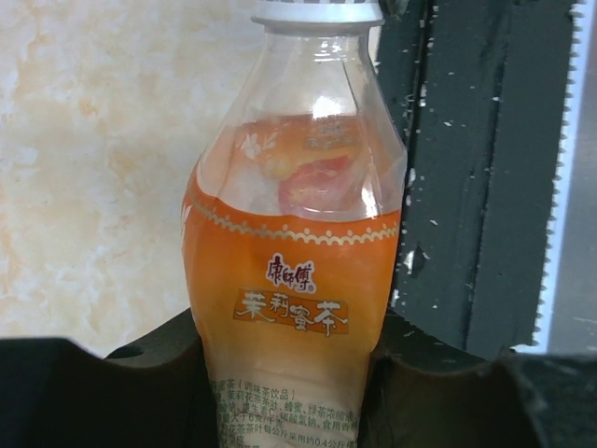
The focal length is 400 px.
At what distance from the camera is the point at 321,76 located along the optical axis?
8.9 cm

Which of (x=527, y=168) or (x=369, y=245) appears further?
(x=527, y=168)

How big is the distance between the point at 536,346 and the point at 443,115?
0.639 feet

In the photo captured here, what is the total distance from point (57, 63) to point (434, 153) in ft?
0.956

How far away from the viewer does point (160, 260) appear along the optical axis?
296 mm

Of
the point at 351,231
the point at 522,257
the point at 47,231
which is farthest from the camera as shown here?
the point at 522,257

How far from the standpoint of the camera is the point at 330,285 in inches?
3.08

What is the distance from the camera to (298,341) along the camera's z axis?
0.262ft

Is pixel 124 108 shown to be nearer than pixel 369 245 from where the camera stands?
No

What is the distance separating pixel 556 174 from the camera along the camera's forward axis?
0.319m

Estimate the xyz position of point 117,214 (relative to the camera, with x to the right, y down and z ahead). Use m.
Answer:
(-0.134, -0.007, 0.294)

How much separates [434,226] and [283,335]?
0.258 m

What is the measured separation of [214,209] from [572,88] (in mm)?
350

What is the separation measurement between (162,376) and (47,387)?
0.029 meters

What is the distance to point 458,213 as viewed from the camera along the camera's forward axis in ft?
1.032

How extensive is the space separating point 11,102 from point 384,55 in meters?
0.283

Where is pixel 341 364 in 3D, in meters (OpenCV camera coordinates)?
(0.009, 0.028, 0.080)

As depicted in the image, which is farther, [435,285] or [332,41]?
[435,285]

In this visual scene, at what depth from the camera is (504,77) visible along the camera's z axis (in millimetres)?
317

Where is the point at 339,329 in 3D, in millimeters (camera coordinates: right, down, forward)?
(8, 21, 79)

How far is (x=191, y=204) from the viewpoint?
90 millimetres

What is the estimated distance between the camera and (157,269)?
29.6cm

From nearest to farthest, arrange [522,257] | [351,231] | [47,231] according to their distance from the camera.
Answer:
[351,231], [47,231], [522,257]
